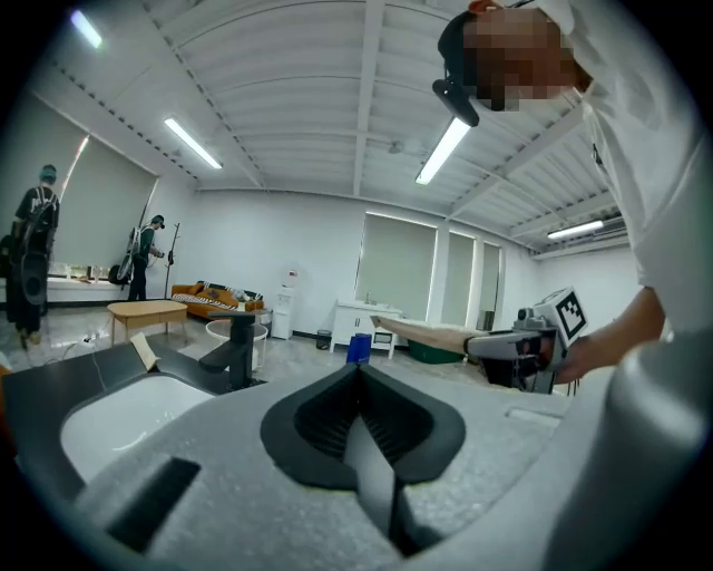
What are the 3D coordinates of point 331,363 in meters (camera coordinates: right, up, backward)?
(-0.354, -1.093, -2.111)

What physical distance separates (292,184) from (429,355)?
3.933 meters

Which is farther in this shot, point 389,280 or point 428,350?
point 389,280

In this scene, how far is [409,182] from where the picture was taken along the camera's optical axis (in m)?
2.561

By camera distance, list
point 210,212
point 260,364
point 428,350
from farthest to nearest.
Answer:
point 210,212 → point 428,350 → point 260,364

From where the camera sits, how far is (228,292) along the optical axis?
8.725 ft

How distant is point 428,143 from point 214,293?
13.700 feet

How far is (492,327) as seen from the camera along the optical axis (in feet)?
11.097

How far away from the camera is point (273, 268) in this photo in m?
2.983

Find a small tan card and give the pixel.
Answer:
[143, 352]

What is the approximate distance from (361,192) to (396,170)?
0.805 metres

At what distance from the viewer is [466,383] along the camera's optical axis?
1848mm

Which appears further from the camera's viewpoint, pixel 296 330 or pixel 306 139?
pixel 296 330

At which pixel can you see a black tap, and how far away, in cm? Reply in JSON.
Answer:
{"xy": [237, 352], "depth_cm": 26.3}

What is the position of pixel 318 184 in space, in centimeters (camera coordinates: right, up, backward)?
(-75.5, 185.0, -289.0)

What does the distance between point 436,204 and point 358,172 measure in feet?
5.692

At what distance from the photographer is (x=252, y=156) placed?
2151mm

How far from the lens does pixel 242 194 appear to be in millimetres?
2962

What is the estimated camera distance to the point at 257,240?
2.973 m
